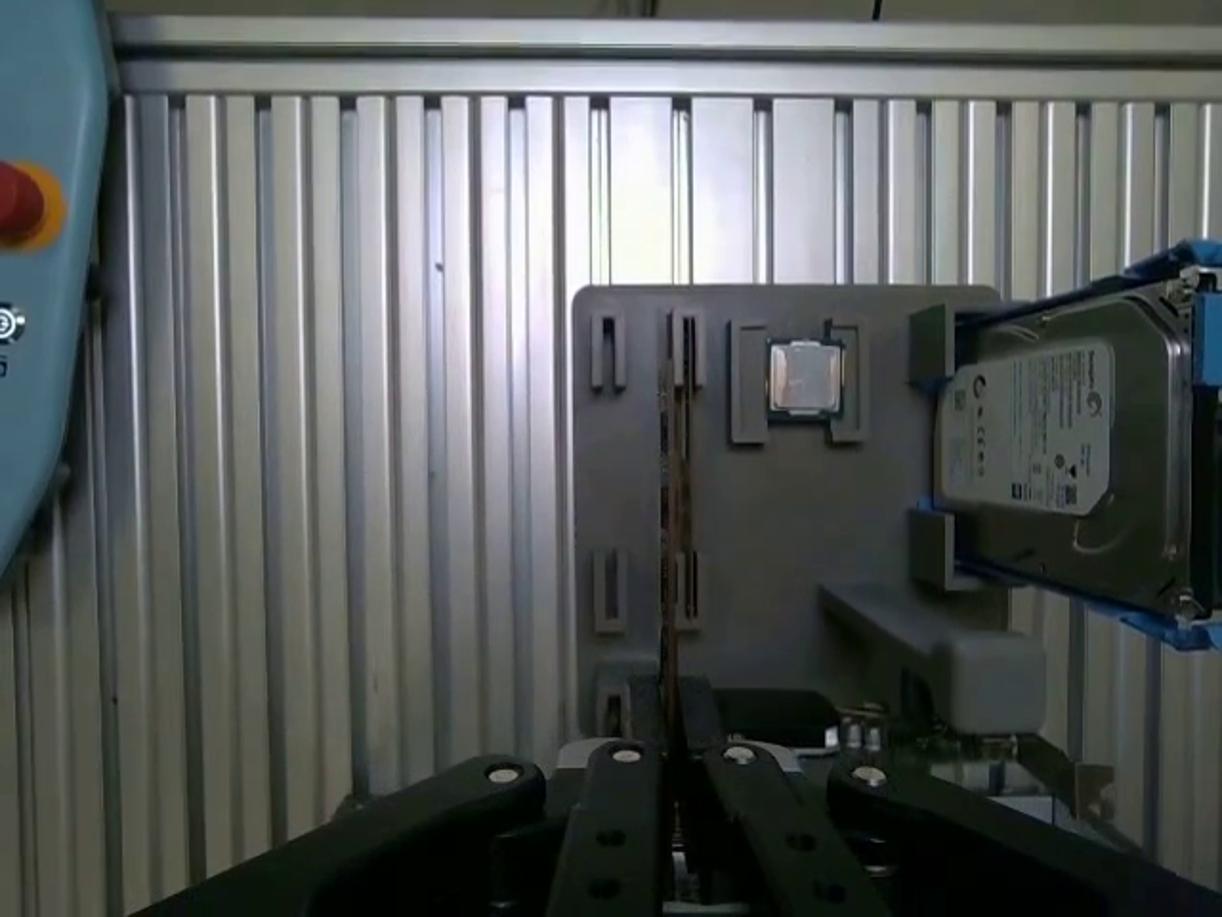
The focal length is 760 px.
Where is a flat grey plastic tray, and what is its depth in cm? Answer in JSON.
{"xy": [764, 575], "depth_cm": 36.0}
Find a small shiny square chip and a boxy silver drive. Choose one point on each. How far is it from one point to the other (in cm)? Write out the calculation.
Small shiny square chip: pixel (804, 377), depth ≈ 34.5 cm
Boxy silver drive: pixel (1051, 459), depth ≈ 27.2 cm
Difference in the image plane ≈ 8.1 cm
Depth difference = 34.5 - 27.2 = 7.3 cm
Straight-line distance = sqrt(difference in the image plane^2 + depth difference^2) = sqrt(8.1^2 + 7.3^2) = 10.9 cm
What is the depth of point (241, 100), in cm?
35.2
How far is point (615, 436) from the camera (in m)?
0.356
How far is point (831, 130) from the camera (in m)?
0.360
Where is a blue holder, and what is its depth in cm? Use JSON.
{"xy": [1186, 258], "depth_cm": 21.4}
